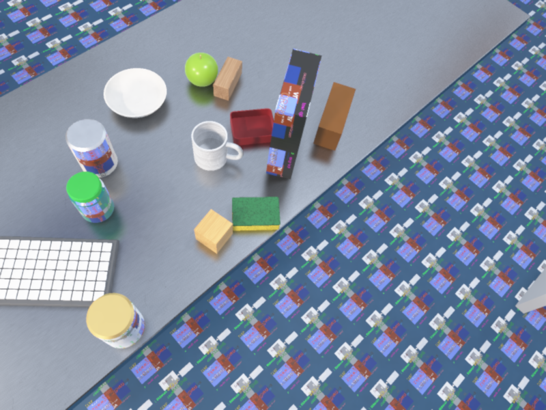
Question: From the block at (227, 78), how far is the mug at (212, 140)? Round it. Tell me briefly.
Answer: Close to 15 centimetres.

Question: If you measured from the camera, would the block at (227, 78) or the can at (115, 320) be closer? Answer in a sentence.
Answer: It looks like the can is nearer.

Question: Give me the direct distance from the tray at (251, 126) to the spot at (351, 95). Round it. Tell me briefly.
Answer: 24 centimetres

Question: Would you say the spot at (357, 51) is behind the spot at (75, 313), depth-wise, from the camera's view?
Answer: yes

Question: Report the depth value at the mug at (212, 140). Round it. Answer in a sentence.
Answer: Its depth is about 98 centimetres.

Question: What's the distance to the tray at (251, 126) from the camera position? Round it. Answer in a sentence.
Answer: Its depth is about 102 centimetres.

